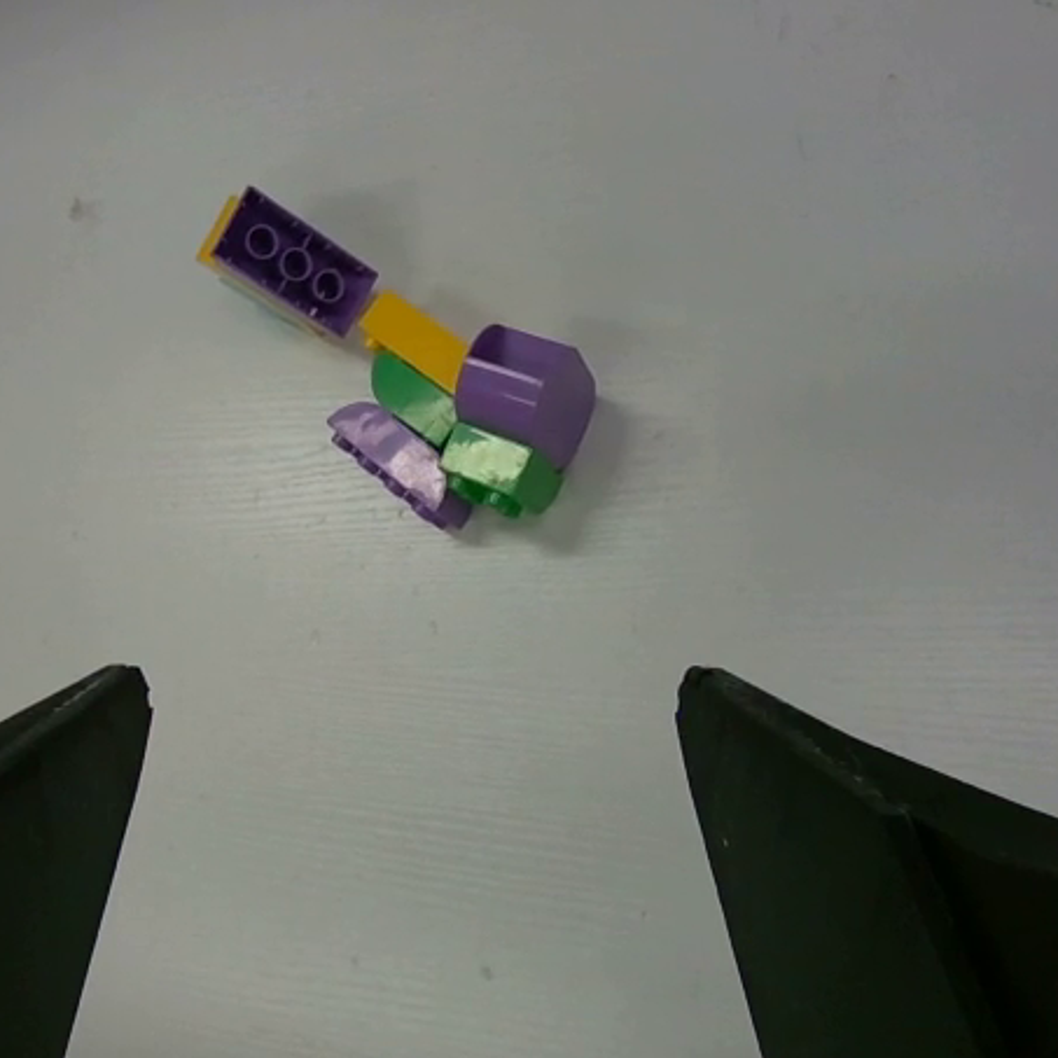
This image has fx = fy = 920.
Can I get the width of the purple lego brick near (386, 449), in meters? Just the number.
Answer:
0.022
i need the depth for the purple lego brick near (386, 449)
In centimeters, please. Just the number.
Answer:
35.6
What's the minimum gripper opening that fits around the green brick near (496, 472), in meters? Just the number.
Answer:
0.023
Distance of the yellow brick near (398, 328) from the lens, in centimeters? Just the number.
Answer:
36.4
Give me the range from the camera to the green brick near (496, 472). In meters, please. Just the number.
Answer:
0.321
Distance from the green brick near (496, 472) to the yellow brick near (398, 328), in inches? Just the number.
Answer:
3.2
